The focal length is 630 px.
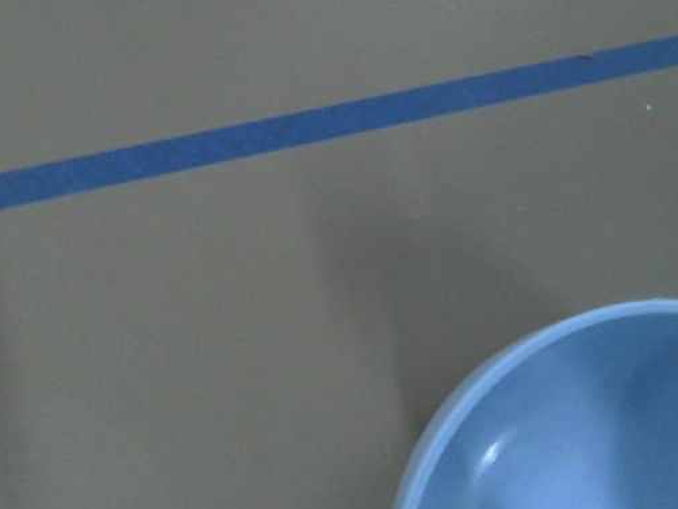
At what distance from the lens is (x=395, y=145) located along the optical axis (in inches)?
7.70

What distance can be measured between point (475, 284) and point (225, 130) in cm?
9.1

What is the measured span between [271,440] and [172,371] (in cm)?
3.6

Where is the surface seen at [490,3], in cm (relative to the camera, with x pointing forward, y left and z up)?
(20.0, -4.9, 8.1)

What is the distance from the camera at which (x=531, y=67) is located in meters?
0.203

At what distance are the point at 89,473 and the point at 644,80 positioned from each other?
0.703ft

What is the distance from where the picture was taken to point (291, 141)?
0.623 ft

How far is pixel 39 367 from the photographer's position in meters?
0.177

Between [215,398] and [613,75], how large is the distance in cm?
16.6

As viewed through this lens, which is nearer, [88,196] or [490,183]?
[88,196]

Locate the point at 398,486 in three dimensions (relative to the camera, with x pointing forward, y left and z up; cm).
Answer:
(19.3, -1.8, -7.1)

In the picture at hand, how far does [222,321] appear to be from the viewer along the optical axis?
0.611ft

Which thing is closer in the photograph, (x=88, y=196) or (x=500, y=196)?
(x=88, y=196)

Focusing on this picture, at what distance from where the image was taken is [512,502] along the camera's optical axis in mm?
188

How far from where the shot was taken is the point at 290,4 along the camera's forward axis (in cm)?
18.9

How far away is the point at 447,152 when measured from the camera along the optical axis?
0.199m

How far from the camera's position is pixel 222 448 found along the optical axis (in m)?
0.186

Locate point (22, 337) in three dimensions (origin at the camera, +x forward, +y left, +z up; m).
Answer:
(0.177, 0.088, -0.023)

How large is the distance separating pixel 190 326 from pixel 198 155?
0.166 feet

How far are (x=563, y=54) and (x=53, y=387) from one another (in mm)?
188
